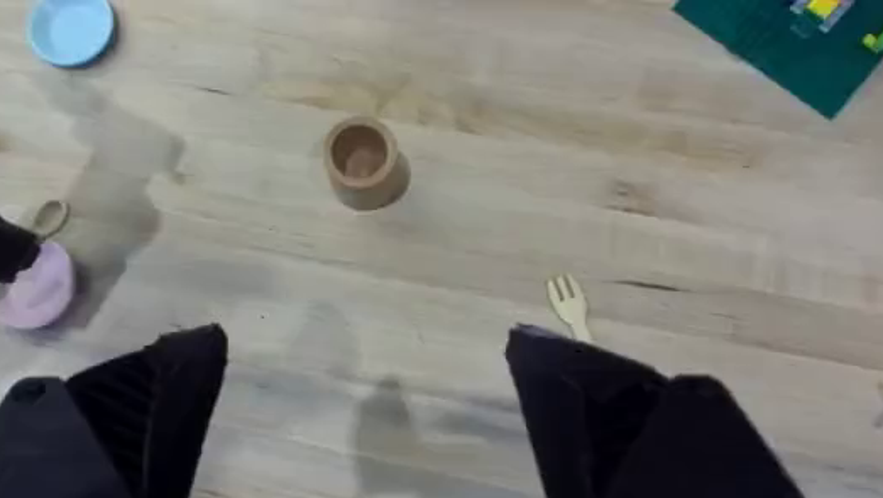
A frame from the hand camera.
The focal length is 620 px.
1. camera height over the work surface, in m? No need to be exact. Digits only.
0.51
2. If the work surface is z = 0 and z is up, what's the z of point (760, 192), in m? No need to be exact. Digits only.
0.00
